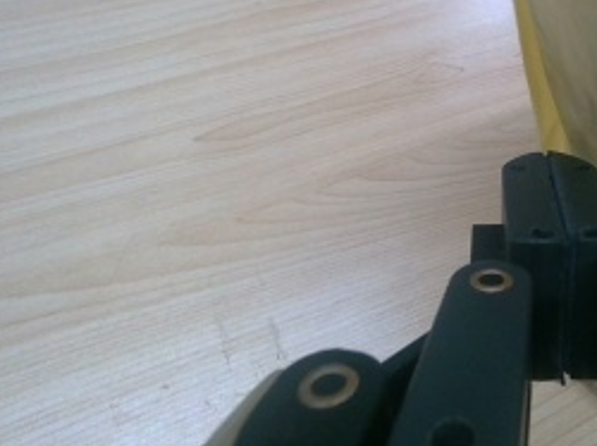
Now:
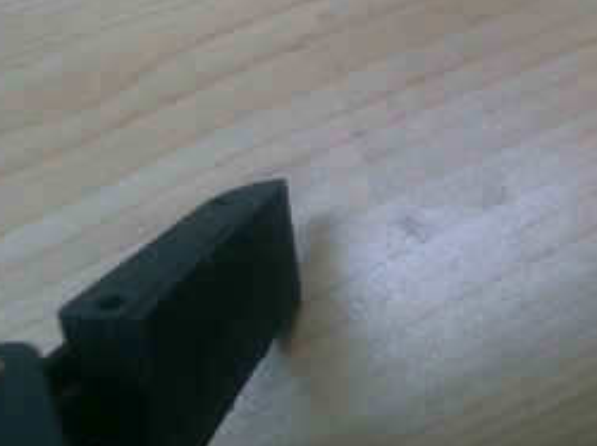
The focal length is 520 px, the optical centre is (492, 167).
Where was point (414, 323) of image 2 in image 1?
out of view
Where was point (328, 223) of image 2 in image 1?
out of view
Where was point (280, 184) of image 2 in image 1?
on the gripper
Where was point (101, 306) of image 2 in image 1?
on the gripper
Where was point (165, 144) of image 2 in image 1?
out of view
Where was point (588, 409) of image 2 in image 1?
out of view
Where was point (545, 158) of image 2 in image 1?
out of view
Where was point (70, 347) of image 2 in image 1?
on the gripper
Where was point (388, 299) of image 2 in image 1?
out of view
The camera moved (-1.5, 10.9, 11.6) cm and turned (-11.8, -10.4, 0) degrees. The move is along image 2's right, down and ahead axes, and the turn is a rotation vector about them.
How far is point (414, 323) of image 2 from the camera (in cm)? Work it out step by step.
Match in image 1: out of view, so can't triangulate
Depth by eye: about 9.7 cm
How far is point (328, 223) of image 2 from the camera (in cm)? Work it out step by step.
Match in image 1: out of view, so can't triangulate
Depth by eye: about 10.3 cm
